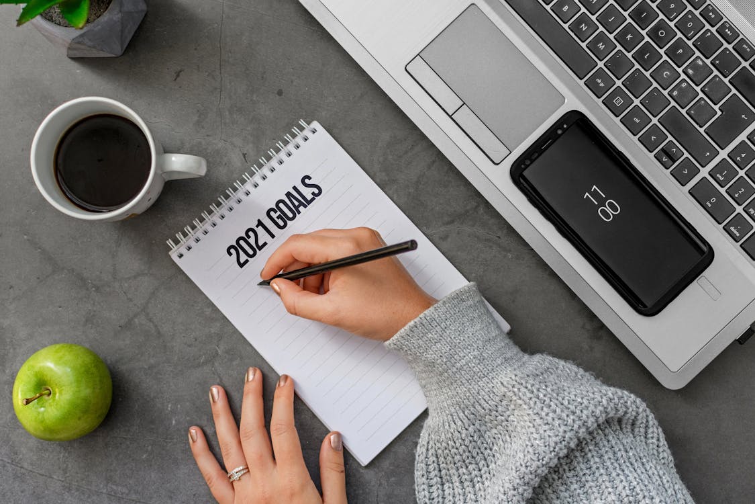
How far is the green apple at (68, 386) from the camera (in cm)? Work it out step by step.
Endpoints: (12, 392), (113, 392)
Actual size ≈ 11.2 cm
Size in pixels = 113 - 12 = 101 px
Focal length ≈ 560 px
Distance = focal length * actual size / size in pixels = 560 * 11.2 / 101 = 62.1 cm
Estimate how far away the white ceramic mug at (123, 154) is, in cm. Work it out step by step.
Endpoints: (29, 160), (206, 160)
Actual size ≈ 18.1 cm
Size in pixels = 206 - 29 = 177 px
Distance = focal length * actual size / size in pixels = 560 * 18.1 / 177 = 57.3 cm
